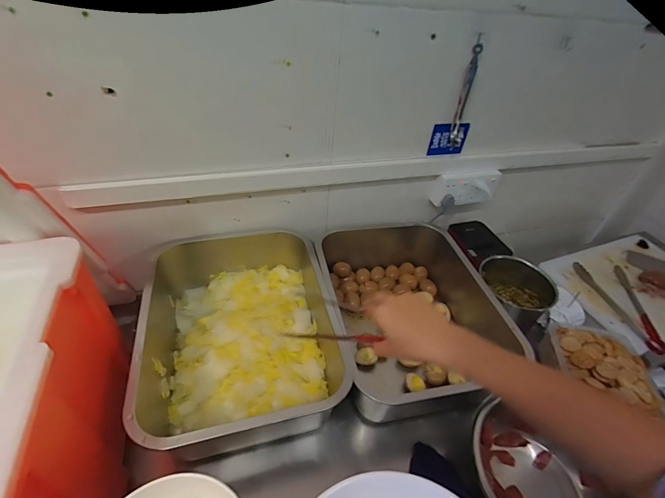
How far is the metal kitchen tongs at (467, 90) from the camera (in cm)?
76.3
